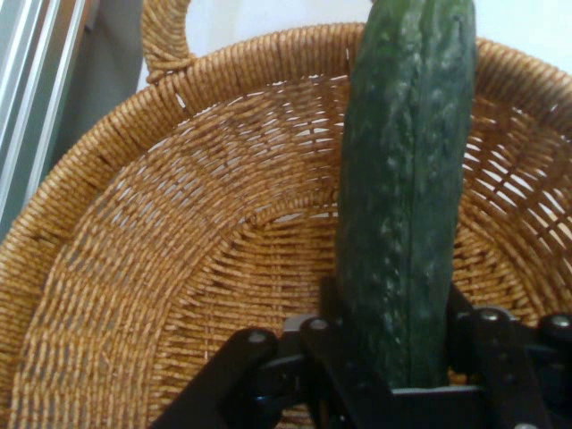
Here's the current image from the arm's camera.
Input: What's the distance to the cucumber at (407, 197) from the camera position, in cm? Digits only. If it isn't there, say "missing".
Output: 14.7
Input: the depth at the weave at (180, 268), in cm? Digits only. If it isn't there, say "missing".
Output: 25.1
